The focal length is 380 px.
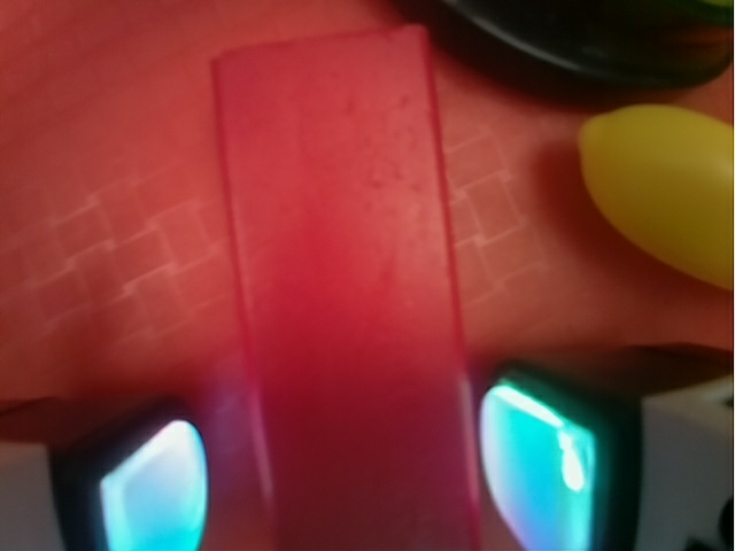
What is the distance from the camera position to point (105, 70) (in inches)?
2.46

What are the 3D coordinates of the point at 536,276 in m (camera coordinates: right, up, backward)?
(0.032, 0.001, -0.063)

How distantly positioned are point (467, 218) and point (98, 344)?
67 millimetres

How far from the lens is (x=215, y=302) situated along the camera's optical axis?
0.063 m

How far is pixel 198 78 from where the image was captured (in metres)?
0.063

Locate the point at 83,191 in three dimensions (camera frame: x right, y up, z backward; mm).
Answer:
(-46, 16, -63)

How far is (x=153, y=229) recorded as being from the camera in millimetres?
63

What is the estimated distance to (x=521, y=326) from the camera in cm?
6.3

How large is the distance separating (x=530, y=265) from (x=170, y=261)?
0.061 metres

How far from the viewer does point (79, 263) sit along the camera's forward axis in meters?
0.063

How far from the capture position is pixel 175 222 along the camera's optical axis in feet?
0.207

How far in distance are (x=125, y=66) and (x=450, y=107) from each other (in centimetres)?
5.7

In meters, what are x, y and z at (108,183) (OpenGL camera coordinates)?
(-0.041, 0.017, -0.063)

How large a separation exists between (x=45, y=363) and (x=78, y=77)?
5.1cm

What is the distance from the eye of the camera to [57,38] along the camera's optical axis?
0.062m

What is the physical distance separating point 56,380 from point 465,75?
88mm

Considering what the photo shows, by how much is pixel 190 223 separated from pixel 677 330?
88 millimetres

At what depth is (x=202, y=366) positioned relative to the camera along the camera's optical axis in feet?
0.208
